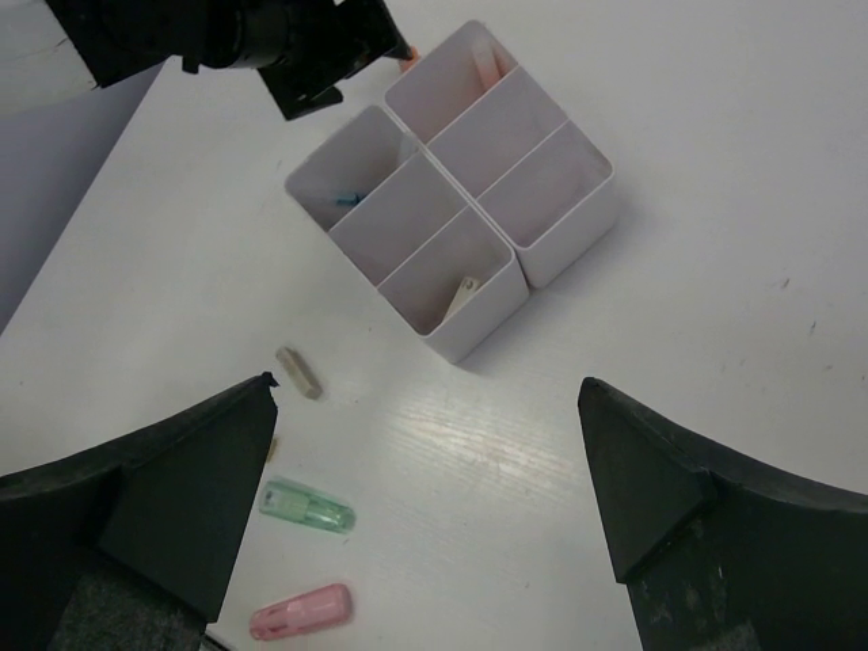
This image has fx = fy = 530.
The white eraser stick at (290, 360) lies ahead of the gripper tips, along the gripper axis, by twenty centimetres.
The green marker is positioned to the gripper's left.
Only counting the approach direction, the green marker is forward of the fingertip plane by nine centimetres.
